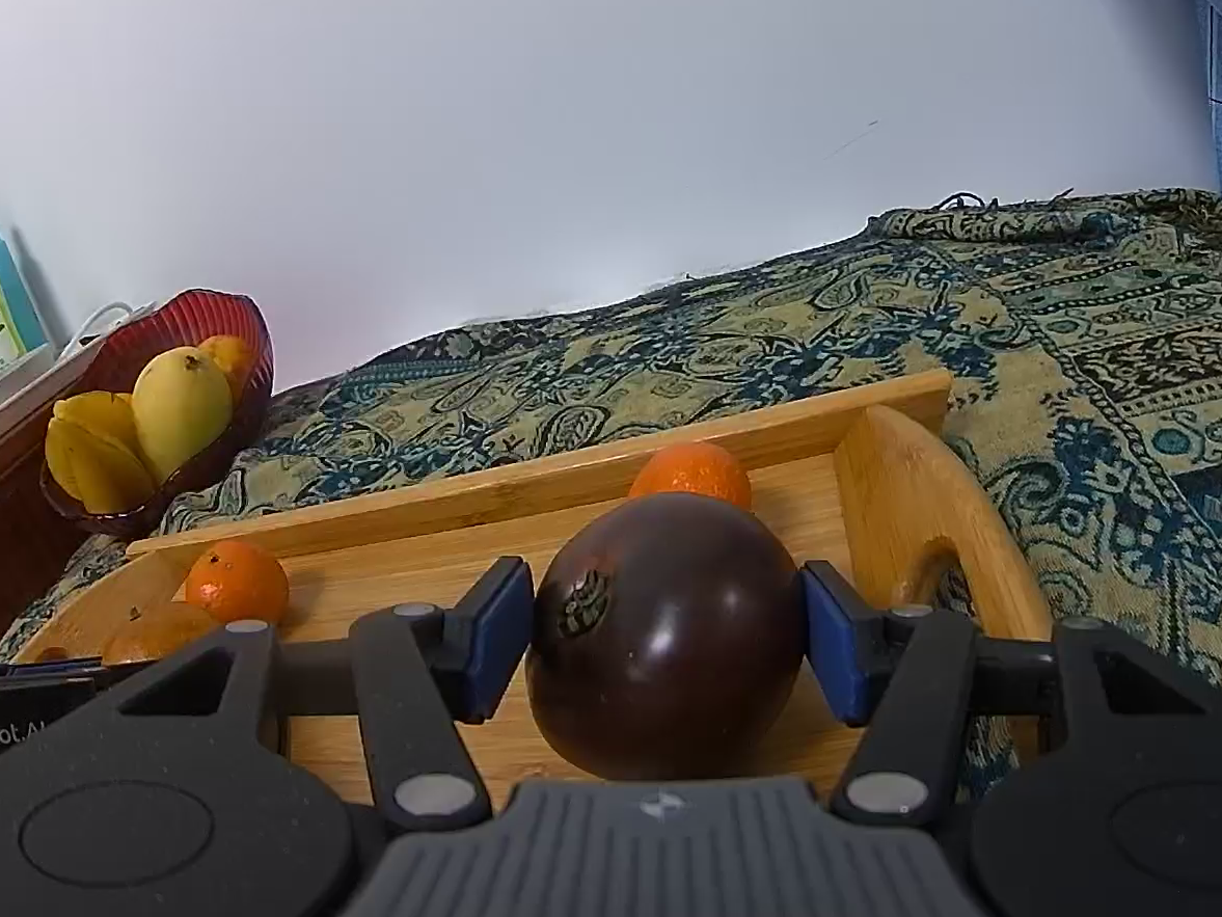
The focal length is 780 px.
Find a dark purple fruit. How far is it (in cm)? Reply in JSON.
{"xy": [671, 621], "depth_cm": 11.5}
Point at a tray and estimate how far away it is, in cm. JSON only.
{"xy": [856, 476], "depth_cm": 22.3}
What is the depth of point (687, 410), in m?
0.328
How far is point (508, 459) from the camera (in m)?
0.333
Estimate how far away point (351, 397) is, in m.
0.492
